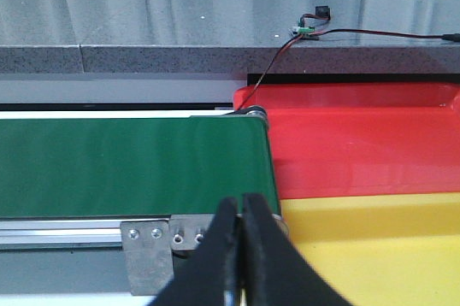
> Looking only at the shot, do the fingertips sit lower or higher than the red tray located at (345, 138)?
lower
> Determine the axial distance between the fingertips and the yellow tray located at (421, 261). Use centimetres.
about 18.2 centimetres
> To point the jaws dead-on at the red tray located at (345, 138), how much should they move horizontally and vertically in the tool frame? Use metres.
0.128 metres right / 0.142 metres down
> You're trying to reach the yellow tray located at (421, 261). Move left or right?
right
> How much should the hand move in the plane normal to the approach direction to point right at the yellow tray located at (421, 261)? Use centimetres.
14.4 centimetres right / 16.0 centimetres down
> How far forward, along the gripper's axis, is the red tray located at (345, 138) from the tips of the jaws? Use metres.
about 0.383 metres
